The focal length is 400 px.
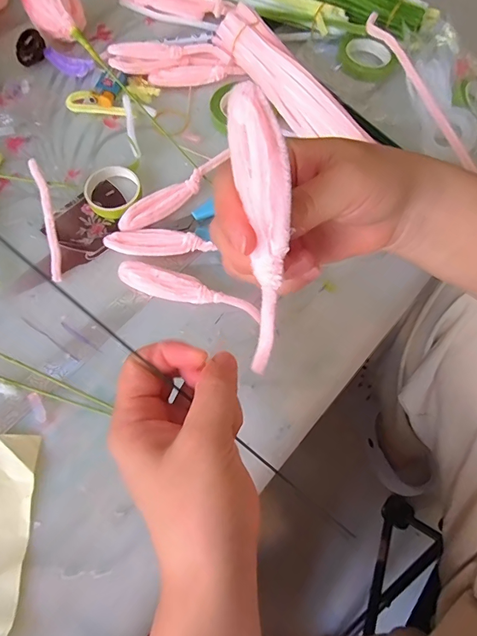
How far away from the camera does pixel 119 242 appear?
1.122 ft

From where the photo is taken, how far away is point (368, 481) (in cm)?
74.4

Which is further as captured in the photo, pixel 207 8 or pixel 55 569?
pixel 207 8

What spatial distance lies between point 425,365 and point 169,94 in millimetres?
390

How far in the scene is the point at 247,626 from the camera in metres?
0.187

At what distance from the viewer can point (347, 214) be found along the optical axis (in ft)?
0.640

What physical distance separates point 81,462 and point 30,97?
37.1 cm

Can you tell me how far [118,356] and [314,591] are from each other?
1.797ft

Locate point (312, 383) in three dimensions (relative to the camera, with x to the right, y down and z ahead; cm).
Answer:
(5.8, 5.1, 31.0)

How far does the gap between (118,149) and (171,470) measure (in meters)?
0.334

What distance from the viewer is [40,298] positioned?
33.1cm

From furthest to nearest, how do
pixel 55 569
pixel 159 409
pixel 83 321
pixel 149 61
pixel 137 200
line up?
1. pixel 149 61
2. pixel 137 200
3. pixel 83 321
4. pixel 55 569
5. pixel 159 409

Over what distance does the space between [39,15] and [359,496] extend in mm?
850

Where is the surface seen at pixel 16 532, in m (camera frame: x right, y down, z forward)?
(-0.147, 0.142, 0.263)

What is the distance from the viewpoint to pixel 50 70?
1.424 ft

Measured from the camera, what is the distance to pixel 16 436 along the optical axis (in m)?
0.282

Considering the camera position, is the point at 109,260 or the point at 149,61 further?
the point at 149,61

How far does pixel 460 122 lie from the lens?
0.373 meters

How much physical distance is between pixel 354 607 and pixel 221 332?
0.578 meters

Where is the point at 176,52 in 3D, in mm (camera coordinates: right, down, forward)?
(-64, -276, 412)

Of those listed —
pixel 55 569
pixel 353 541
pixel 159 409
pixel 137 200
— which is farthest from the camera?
pixel 353 541

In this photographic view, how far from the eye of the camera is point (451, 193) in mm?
221

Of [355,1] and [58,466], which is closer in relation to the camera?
[58,466]
